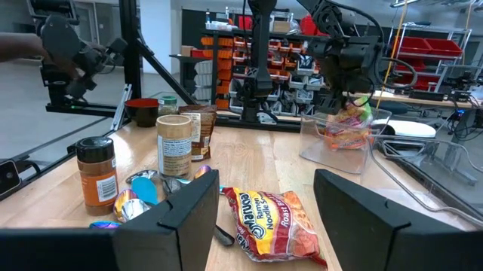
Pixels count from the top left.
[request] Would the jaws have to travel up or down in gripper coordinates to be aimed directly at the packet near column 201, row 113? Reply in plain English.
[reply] In the gripper's own frame, the vertical direction toward the packet near column 201, row 113 is down.
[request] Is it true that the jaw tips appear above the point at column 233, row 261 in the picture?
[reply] Yes.
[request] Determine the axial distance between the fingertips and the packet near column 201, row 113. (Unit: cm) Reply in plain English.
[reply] Moving straight along its axis, the tool tip reaches the level of the packet near column 201, row 113 after 38.6cm.
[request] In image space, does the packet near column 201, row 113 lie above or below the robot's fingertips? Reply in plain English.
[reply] The packet near column 201, row 113 appears above the robot's fingertips in the photo.
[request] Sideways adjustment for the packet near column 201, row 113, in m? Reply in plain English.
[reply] The side-to-side move that centers the gripper on the packet near column 201, row 113 is 0.094m to the left.
